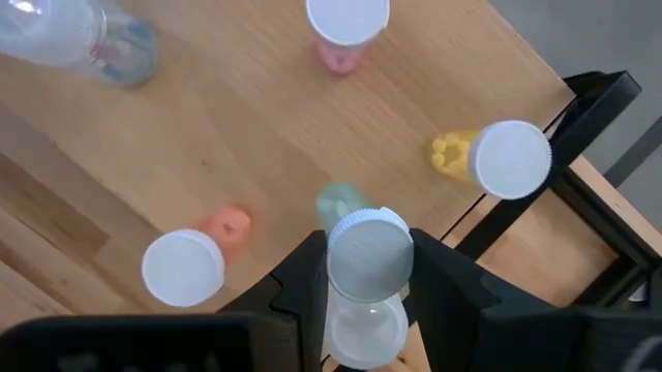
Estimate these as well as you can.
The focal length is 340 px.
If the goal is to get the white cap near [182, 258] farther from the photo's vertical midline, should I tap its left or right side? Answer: right
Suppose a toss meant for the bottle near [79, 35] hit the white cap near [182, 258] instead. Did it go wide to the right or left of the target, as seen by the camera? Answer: right
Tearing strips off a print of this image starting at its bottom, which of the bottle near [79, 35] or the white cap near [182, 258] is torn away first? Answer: the white cap
